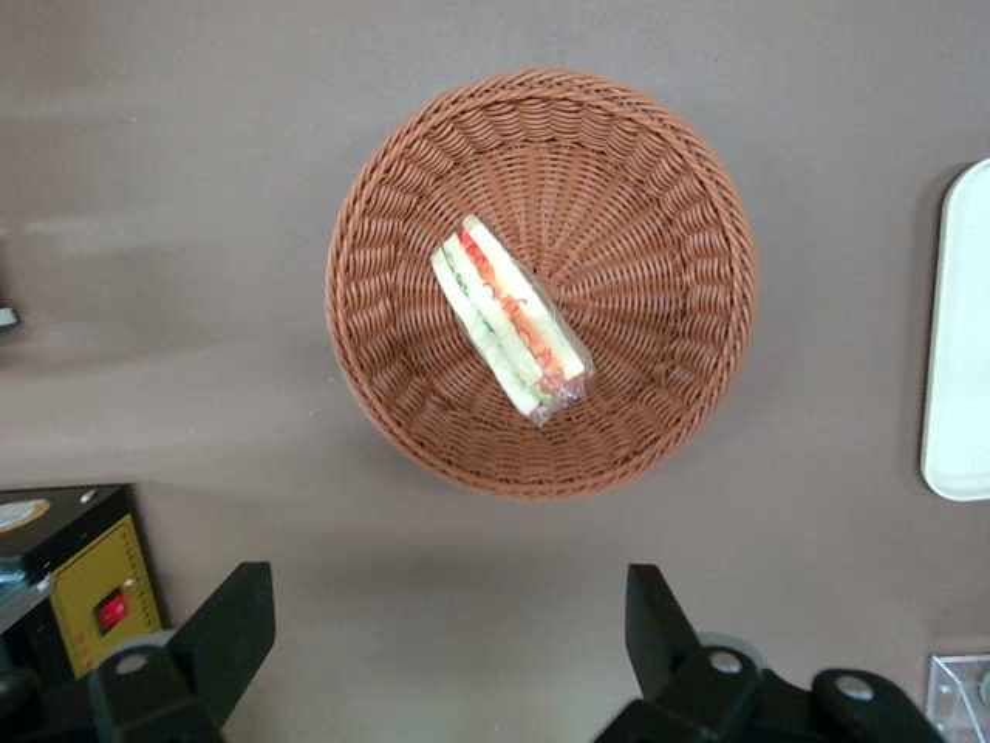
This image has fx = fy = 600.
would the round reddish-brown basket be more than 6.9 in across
Yep.
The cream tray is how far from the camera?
Estimated at 18.0 in.
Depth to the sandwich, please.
Roughly 14.4 in.
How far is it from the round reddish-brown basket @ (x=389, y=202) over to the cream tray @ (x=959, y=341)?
About 17.4 in apart.
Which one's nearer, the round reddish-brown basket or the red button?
The nearer one is the round reddish-brown basket.
